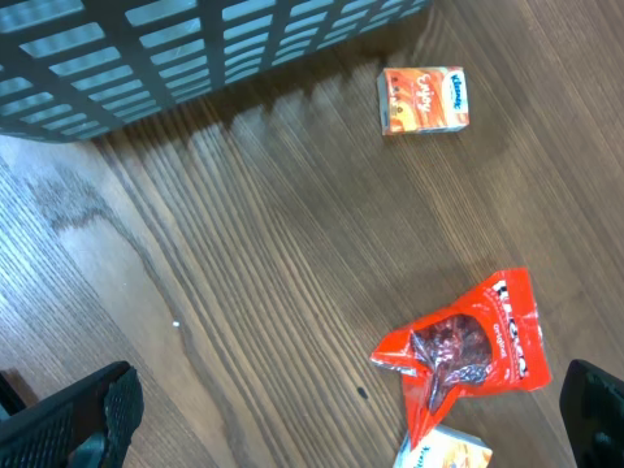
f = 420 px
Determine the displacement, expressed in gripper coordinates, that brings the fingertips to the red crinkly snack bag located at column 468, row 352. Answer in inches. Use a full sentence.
In the end effector's own frame, reaching the red crinkly snack bag located at column 468, row 352 takes a move of 3.8 inches right, 6.6 inches down and 7.8 inches forward.
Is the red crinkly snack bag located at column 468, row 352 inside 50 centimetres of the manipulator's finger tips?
yes
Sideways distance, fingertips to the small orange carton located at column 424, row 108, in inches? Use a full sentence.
The arm's lateral step to align the jaws with the small orange carton located at column 424, row 108 is 2.5 inches right.
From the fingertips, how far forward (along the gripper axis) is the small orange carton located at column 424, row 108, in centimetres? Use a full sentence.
For the fingertips to be even with the small orange carton located at column 424, row 108, the arm must advance 29.7 centimetres.
